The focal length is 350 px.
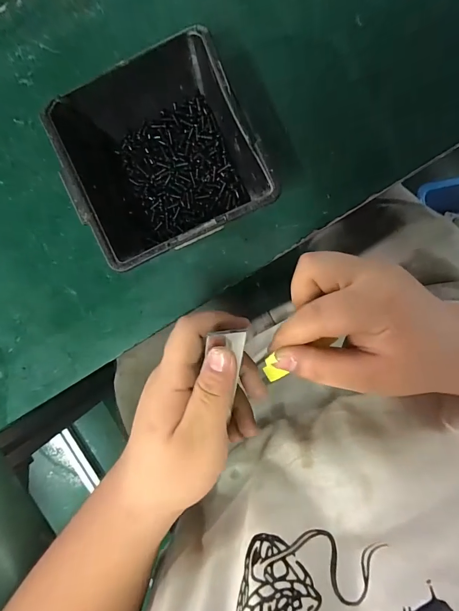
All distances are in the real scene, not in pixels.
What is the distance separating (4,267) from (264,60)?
0.266 metres

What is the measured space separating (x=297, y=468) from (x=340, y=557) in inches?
2.06

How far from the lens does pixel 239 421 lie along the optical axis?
0.253 m

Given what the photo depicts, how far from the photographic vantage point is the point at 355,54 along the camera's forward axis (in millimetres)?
271

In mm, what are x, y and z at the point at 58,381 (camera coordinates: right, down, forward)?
(-142, 63, 290)

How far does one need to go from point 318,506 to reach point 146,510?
0.338ft

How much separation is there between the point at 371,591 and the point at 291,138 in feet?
0.949

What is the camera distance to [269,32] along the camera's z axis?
270 millimetres

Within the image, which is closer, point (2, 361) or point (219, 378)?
point (219, 378)

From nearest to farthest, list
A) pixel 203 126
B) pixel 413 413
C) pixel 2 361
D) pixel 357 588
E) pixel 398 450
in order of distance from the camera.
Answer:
pixel 357 588, pixel 398 450, pixel 413 413, pixel 203 126, pixel 2 361

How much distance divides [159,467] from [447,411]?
19.2 cm

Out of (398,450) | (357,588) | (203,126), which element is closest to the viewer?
(357,588)

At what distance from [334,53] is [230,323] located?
0.226 metres

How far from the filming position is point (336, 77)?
10.76 inches

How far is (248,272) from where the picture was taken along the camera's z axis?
28.3 centimetres

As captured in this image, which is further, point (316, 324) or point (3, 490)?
point (3, 490)

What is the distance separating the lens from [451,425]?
225 millimetres

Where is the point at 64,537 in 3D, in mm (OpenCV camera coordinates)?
(-113, 159, 240)

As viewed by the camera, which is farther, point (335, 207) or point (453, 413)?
point (335, 207)

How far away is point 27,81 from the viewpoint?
280 mm

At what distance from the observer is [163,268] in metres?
0.282

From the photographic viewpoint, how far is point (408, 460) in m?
0.208

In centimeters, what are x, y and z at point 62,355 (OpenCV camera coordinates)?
(-13.7, 4.1, 28.6)
